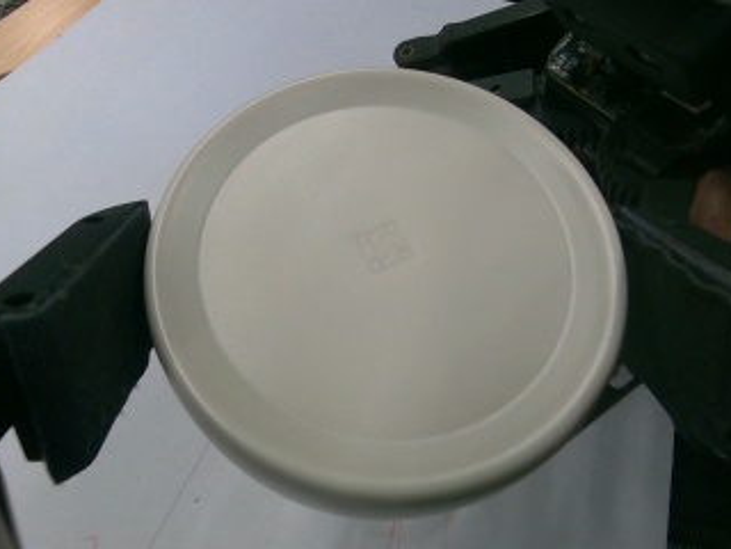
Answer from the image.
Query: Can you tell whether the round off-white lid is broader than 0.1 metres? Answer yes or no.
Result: No.
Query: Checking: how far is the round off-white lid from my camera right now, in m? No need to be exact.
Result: 0.08 metres.
